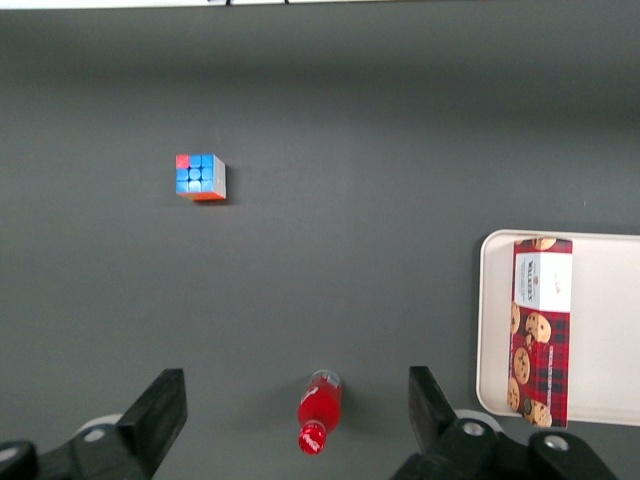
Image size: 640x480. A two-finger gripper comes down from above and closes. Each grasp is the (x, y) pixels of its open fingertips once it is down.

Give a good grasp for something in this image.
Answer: [[292, 424], [336, 435]]

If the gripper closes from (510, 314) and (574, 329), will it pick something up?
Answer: Yes

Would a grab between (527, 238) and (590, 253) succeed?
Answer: No

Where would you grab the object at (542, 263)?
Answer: [[508, 341], [574, 325]]

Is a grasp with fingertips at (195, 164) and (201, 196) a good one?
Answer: No

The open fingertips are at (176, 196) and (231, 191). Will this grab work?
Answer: Yes

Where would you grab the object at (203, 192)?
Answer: [[196, 152], [209, 206]]

